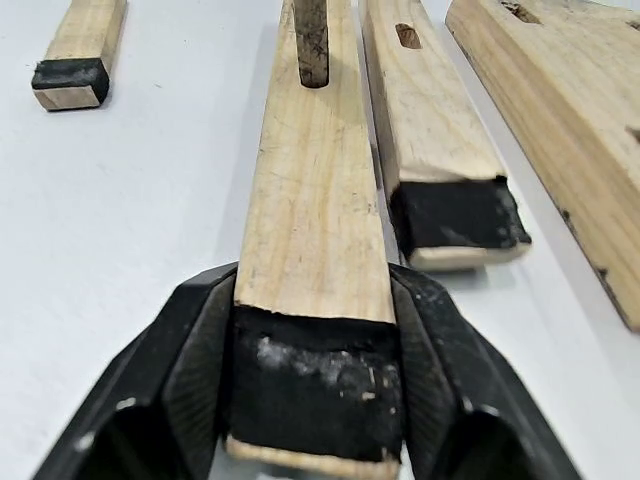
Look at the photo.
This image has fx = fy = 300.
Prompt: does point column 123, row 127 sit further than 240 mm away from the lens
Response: no

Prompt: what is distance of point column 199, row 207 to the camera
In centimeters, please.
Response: 11.2 cm

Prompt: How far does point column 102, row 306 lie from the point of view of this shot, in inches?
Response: 3.6 in

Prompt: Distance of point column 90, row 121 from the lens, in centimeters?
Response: 13.5 cm

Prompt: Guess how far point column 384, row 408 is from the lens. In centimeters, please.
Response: 6.5 cm

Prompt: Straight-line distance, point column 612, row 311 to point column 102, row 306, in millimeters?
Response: 162 mm

